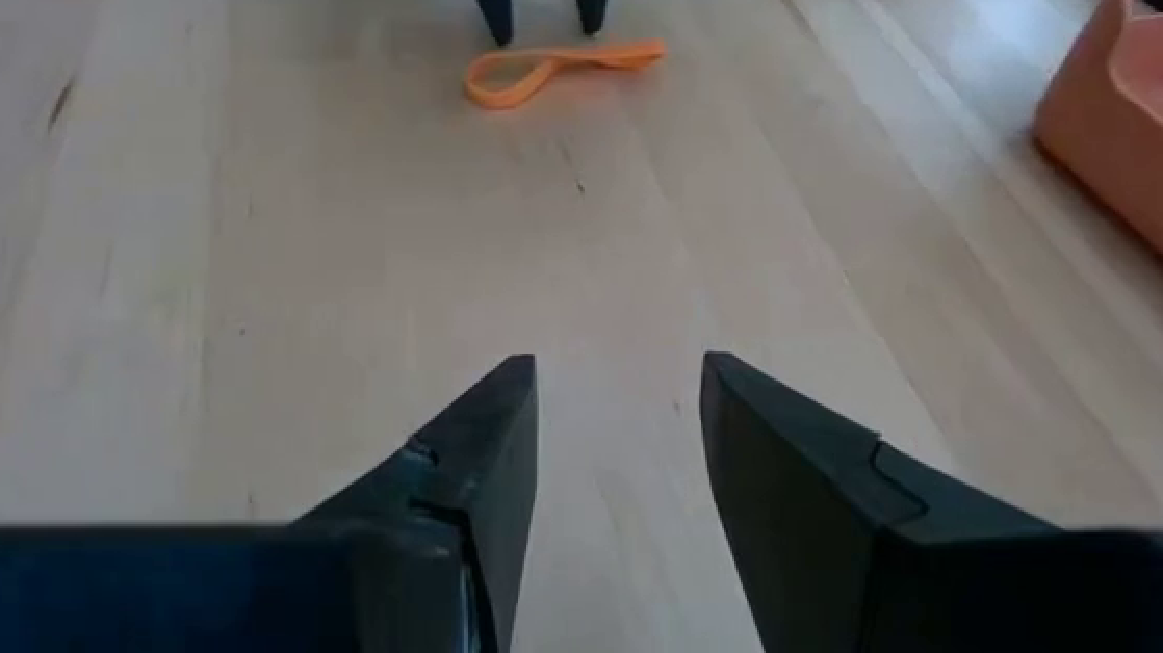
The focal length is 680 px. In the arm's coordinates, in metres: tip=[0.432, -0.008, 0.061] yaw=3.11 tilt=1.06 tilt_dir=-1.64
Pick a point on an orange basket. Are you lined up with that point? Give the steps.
Orange basket: pixel (1126, 113)
Going straight down, the gripper lands at: (575, 542)
Error right in the picture ~ 0.177 m
Error up in the picture ~ 0.127 m
Picture right, in the arm's axes = (cos(yaw), sin(yaw)) = (cos(3.11), sin(3.11)) = (-1.000, 0.032)
Picture up, in the arm's axes = (-sin(yaw), cos(yaw)) = (-0.032, -1.000)
Move = error right * picture right + error up * picture up = 0.177 * (-1.000, 0.032) + 0.127 * (-0.032, -1.000) = (-0.181, -0.121) m
Target = tip + move = (0.432, -0.008) + (-0.181, -0.121) = (0.251, -0.129) m
Length of the move = sqrt((-0.181)**2 + (-0.121)**2) = 0.218 m
Lined up (within 0.02 m)? 0.218 >= 0.02, so no
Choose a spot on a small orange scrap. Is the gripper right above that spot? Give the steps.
Small orange scrap: pixel (627, 57)
Going straight down, the gripper lands at: (575, 542)
Error right in the picture ~ 0.021 m
Error up in the picture ~ 0.181 m
Picture right, in the arm's axes = (cos(yaw), sin(yaw)) = (cos(3.11), sin(3.11)) = (-1.000, 0.032)
Picture up, in the arm's axes = (-sin(yaw), cos(yaw)) = (-0.032, -1.000)
Move = error right * picture right + error up * picture up = 0.021 * (-1.000, 0.032) + 0.181 * (-0.032, -1.000) = (-0.027, -0.180) m
Target = tip + move = (0.432, -0.008) + (-0.027, -0.180) = (0.405, -0.188) m
Length of the move = sqrt((-0.027)**2 + (-0.180)**2) = 0.182 m
Lined up (within 0.02 m)? 0.182 >= 0.02, so no
